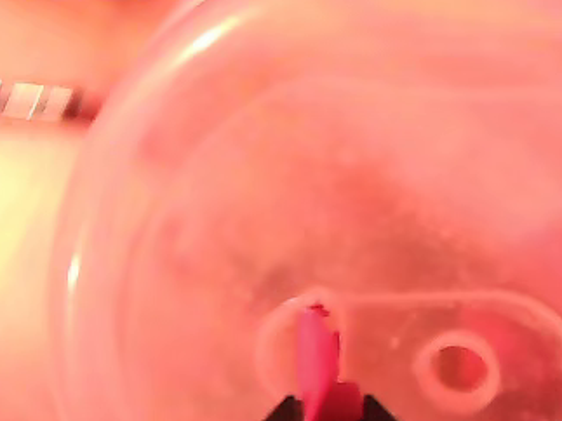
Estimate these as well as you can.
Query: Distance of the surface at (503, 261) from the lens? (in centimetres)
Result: 18.0 centimetres.
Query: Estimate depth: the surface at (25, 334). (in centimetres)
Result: 43.5 centimetres.
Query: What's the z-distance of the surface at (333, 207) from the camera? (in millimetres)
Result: 188 millimetres.
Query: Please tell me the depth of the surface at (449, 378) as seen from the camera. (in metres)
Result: 0.174 metres.
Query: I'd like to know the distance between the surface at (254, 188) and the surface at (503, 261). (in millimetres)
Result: 61 millimetres.
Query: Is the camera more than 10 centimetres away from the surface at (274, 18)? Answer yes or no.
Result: Yes.
